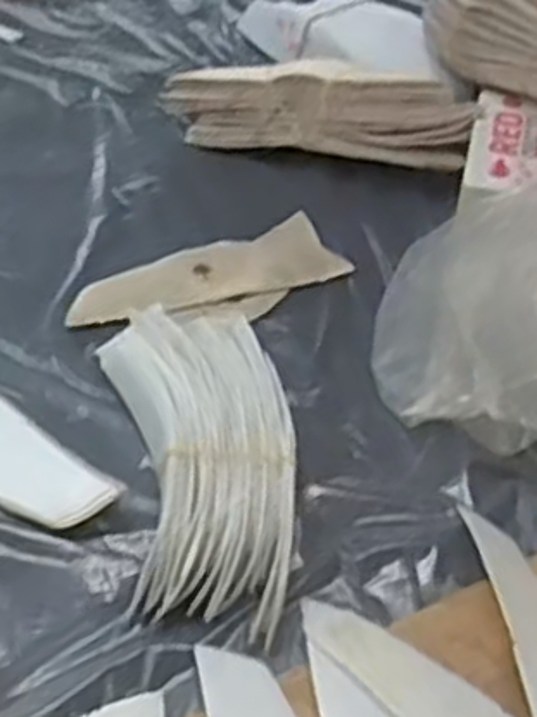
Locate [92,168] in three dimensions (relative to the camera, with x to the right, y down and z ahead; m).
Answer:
(-0.123, -0.133, 0.749)

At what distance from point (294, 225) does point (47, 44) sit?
29.2 centimetres

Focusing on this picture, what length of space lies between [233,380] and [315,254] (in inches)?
6.38

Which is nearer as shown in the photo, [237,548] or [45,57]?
[237,548]

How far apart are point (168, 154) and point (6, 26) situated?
21.7 centimetres

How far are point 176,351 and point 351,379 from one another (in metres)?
0.112

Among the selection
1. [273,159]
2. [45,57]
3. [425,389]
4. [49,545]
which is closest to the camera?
[49,545]

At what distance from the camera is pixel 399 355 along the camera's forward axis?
629 millimetres

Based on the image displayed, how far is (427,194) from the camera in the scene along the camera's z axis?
0.732 meters

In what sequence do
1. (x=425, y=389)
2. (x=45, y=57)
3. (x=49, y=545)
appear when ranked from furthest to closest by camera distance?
(x=45, y=57) → (x=425, y=389) → (x=49, y=545)

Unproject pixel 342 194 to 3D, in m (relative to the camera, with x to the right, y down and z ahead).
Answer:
(0.049, -0.110, 0.740)

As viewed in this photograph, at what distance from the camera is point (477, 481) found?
1.933 feet

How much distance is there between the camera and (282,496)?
0.524 metres

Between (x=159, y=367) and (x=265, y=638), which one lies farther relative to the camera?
(x=159, y=367)

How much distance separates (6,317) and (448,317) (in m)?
0.260

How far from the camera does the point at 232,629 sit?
0.510m

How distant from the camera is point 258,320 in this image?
66.1cm

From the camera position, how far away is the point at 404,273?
65.7 centimetres

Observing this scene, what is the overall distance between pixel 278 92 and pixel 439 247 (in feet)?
0.599

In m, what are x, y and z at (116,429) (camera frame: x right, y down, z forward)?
(-0.084, 0.039, 0.592)

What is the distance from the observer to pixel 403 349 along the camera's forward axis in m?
0.629

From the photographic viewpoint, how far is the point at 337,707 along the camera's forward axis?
1.589ft
